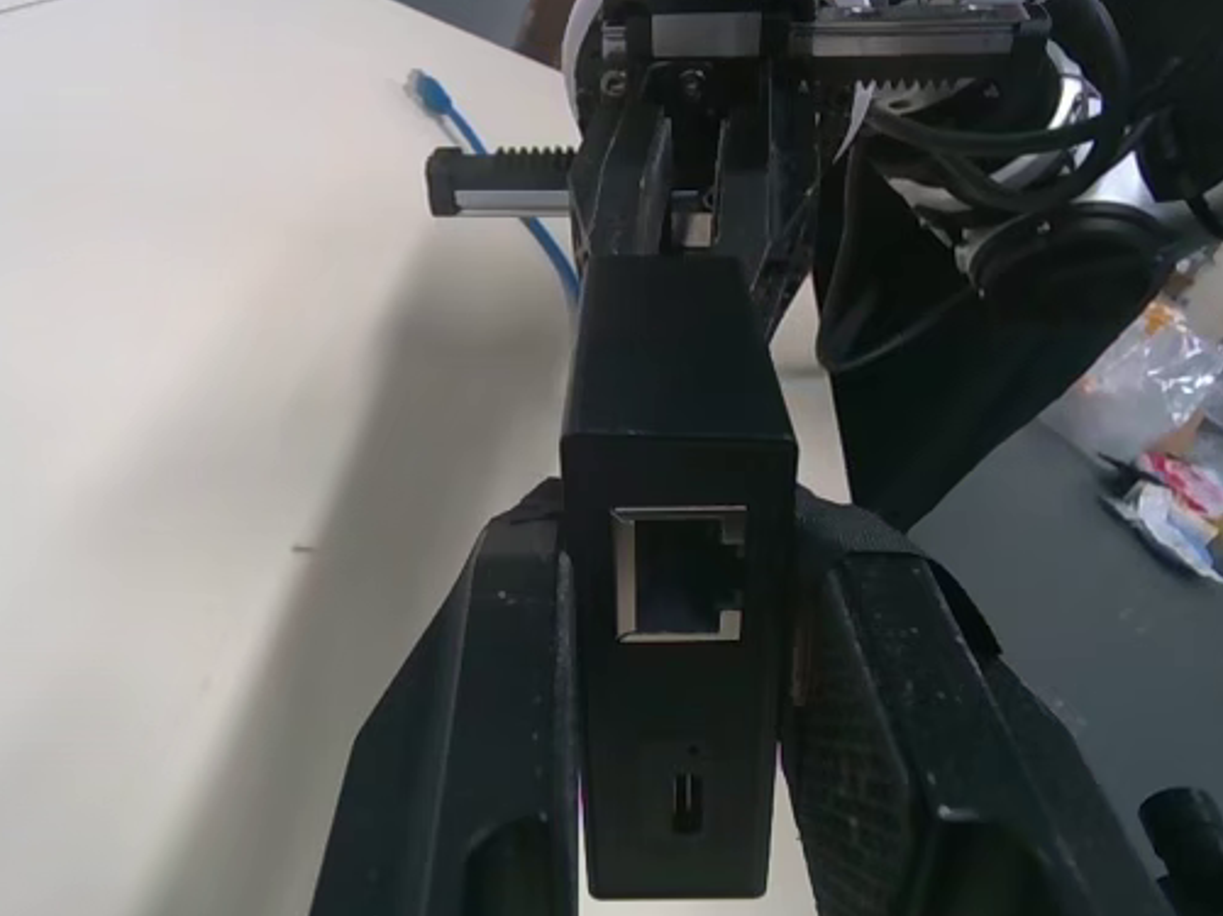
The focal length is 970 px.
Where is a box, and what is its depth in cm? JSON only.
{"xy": [672, 582], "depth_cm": 8.0}
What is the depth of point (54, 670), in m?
0.191
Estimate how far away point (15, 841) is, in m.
0.164
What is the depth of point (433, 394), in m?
0.311
